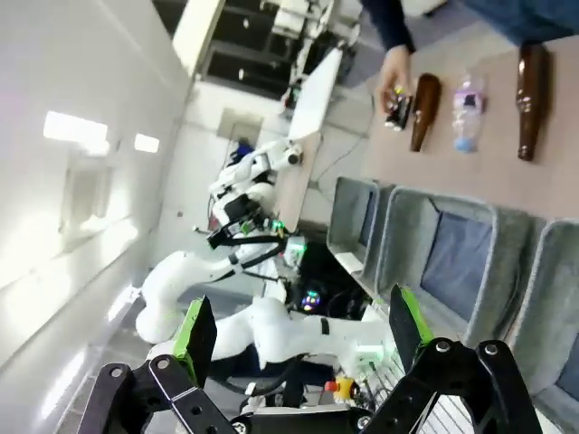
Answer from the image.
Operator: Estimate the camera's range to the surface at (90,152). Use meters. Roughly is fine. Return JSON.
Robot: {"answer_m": 2.6}
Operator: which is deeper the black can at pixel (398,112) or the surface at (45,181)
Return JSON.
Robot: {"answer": "surface at (45,181)"}
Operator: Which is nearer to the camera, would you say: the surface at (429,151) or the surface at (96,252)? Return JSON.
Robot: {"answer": "surface at (429,151)"}
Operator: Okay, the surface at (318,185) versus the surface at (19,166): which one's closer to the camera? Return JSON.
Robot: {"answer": "surface at (19,166)"}
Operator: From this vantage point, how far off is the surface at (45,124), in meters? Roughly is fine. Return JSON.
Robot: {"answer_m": 1.9}
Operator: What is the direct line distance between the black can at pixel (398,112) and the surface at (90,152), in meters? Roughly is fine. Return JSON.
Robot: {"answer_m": 2.9}
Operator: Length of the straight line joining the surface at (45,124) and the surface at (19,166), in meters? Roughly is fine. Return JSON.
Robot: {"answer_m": 0.4}
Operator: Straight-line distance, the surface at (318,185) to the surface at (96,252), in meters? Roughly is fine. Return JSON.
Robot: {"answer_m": 2.5}
